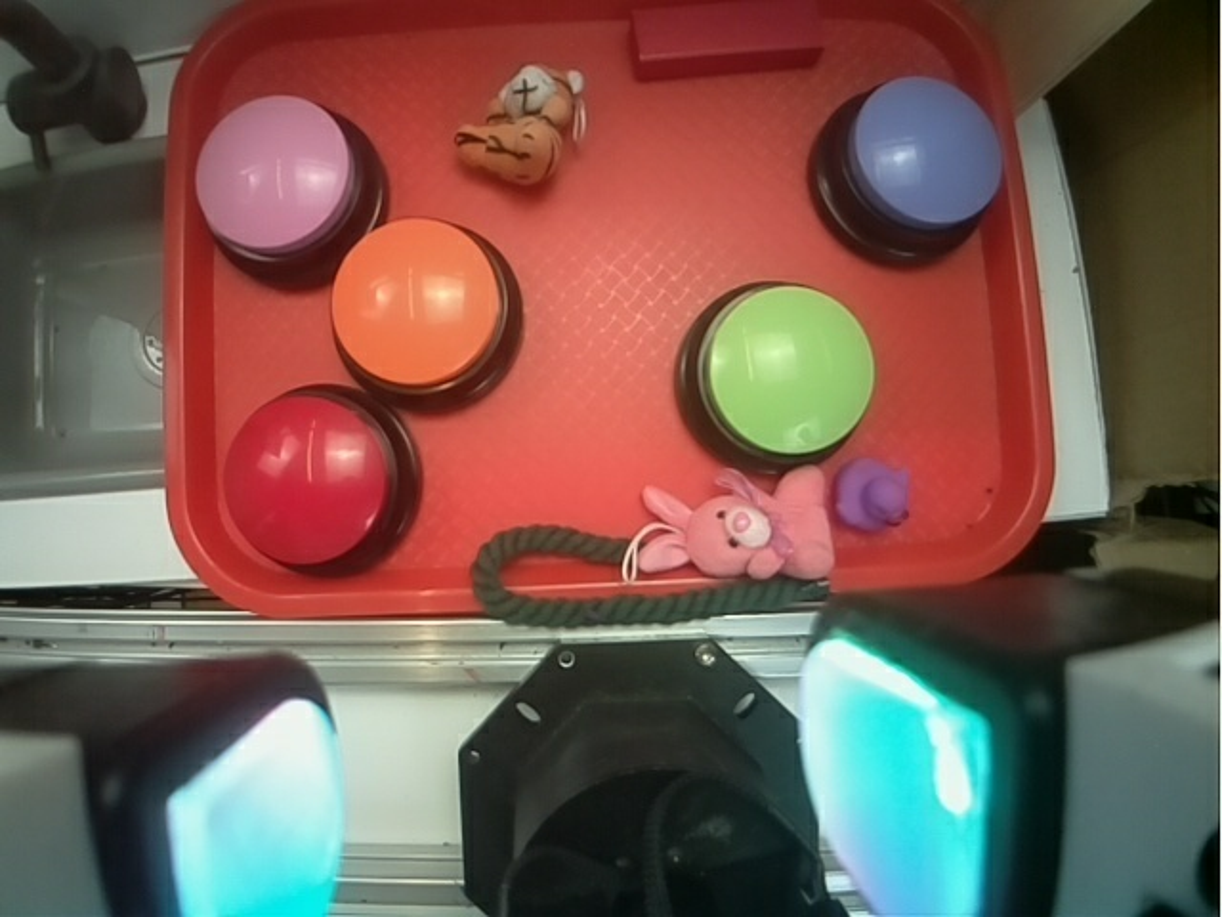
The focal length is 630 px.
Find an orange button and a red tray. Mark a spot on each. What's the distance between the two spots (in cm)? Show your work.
Orange button: pixel (421, 304), depth ≈ 26.1 cm
Red tray: pixel (611, 251), depth ≈ 29.4 cm
Offset across the image ≈ 8.8 cm
Depth offset = 29.4 − 26.1 = 3.3 cm
Straight-line distance = √(offset across the image² + depth offset²) = √(8.8² + 3.3²) = 9.4 cm
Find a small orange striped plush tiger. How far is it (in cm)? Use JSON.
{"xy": [522, 130], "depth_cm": 26.6}
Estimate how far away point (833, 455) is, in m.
0.289
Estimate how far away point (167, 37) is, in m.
0.301
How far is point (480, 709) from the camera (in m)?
0.285
